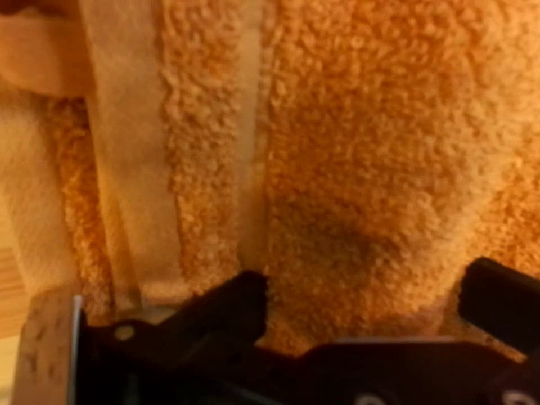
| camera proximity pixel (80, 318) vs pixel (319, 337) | pixel (80, 318) |
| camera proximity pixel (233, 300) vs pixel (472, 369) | pixel (472, 369) |
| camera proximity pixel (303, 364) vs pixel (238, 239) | pixel (303, 364) |
